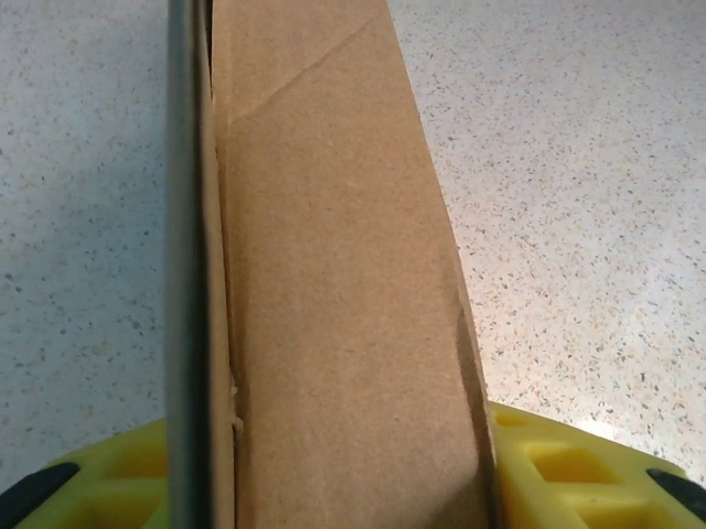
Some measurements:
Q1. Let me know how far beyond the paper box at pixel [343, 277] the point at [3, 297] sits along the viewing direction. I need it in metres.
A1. ~0.169 m.

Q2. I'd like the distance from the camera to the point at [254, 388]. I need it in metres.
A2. ~0.069 m.

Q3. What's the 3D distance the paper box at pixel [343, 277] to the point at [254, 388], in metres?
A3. ~0.024 m.

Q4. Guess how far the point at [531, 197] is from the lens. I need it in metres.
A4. ~0.317 m.

